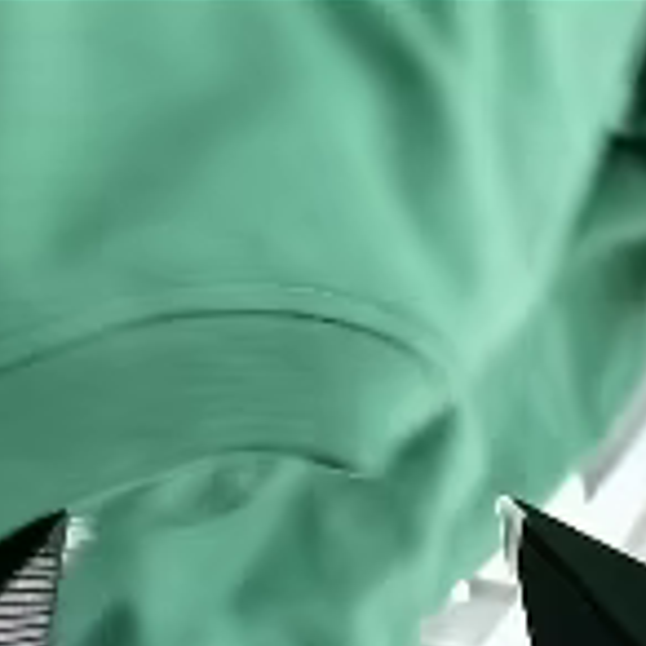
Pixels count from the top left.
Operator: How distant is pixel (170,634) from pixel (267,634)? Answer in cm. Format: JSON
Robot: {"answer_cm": 3.9}
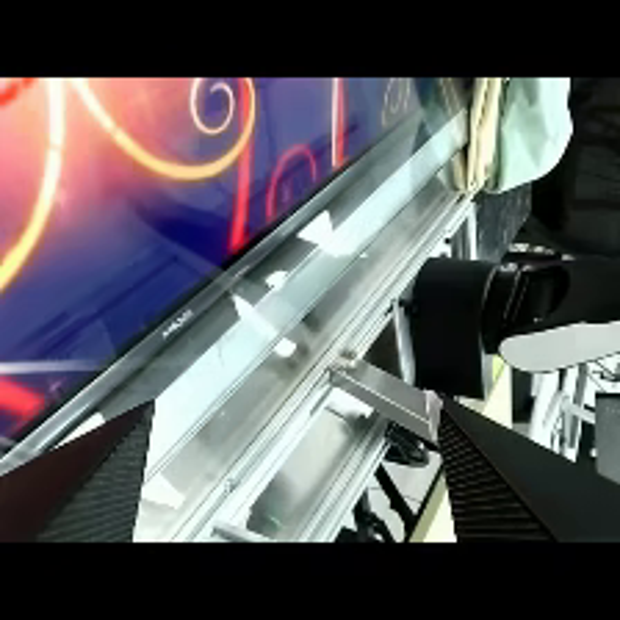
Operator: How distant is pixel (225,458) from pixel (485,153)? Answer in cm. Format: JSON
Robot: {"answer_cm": 53.1}
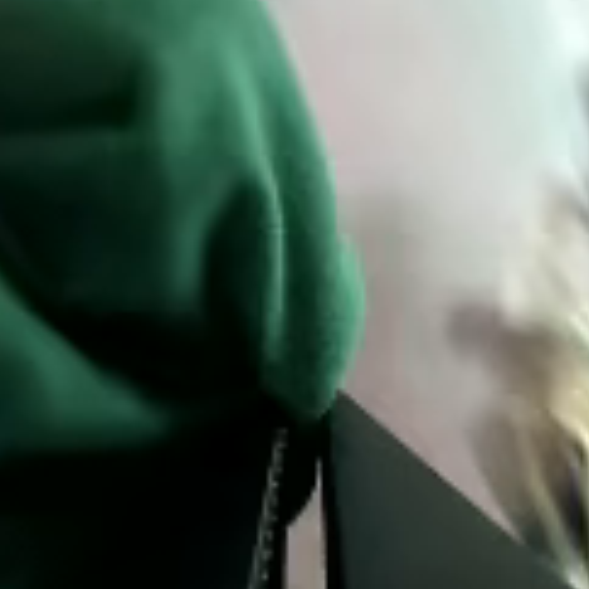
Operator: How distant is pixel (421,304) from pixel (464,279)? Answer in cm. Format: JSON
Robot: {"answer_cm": 8.8}
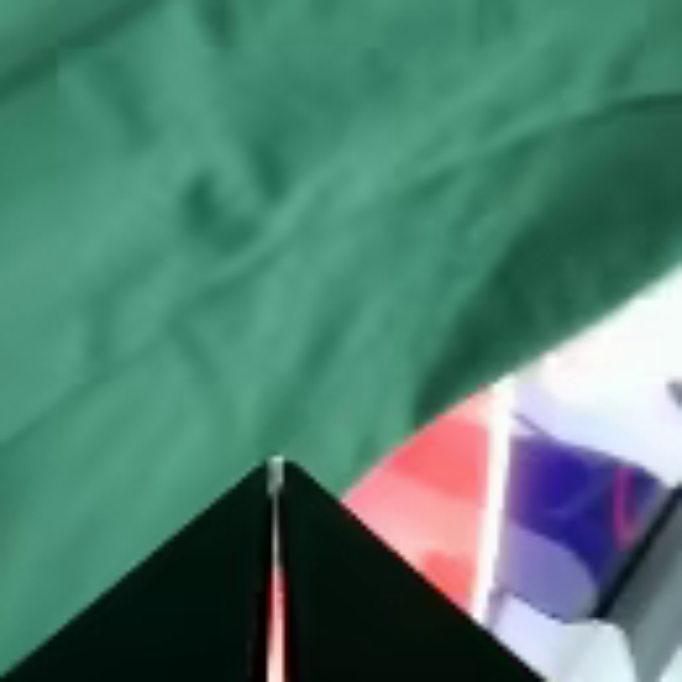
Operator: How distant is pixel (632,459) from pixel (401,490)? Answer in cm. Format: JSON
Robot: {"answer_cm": 14.1}
